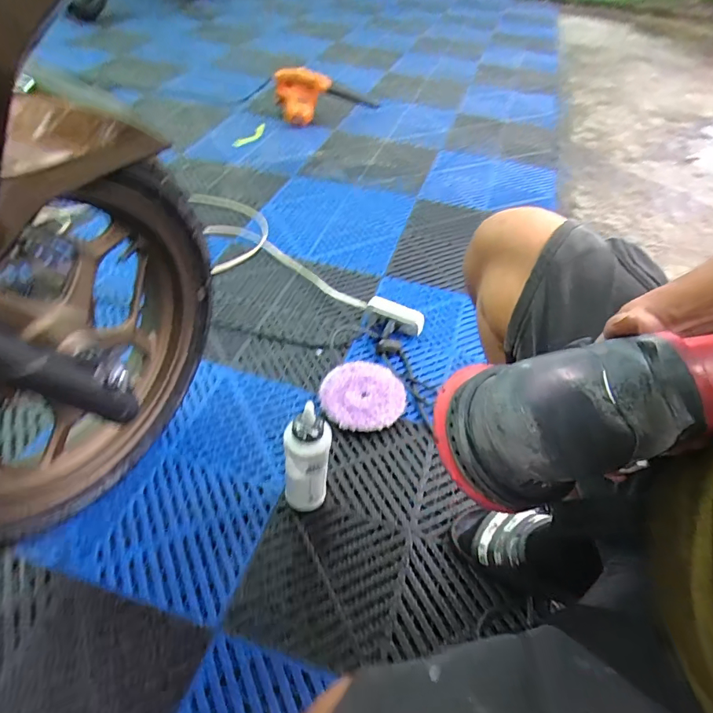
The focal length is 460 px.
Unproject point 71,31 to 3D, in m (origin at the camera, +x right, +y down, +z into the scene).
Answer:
(-0.950, -1.080, 1.522)

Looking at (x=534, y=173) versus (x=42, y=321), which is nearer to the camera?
(x=42, y=321)

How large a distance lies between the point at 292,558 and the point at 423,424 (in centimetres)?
32.3

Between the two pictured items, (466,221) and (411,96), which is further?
(411,96)

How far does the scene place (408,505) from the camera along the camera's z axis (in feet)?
2.294

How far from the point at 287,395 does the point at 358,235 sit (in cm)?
56.0

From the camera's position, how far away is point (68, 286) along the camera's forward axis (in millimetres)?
521

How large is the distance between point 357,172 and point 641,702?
4.738ft

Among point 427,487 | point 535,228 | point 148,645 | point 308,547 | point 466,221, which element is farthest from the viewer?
point 466,221

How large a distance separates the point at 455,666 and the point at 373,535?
32.6 cm

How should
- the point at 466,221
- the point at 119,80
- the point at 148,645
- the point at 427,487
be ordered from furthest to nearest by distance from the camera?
1. the point at 119,80
2. the point at 466,221
3. the point at 427,487
4. the point at 148,645

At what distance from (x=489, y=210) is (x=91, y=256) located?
112.1 centimetres

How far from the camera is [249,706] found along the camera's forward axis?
502 mm

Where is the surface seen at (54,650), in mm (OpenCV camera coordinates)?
(-348, 339, 527)

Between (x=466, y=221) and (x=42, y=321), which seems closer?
(x=42, y=321)

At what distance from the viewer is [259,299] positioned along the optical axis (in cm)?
101.6

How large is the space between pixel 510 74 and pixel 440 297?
147.8 centimetres

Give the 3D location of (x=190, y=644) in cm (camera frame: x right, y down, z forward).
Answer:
(-19.5, 33.7, 53.7)

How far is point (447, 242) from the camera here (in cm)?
119.2

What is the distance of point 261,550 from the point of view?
0.626 m

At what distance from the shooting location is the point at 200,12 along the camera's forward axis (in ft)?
6.667

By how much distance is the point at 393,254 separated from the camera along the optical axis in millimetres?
1166

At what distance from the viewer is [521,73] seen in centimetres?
198.4
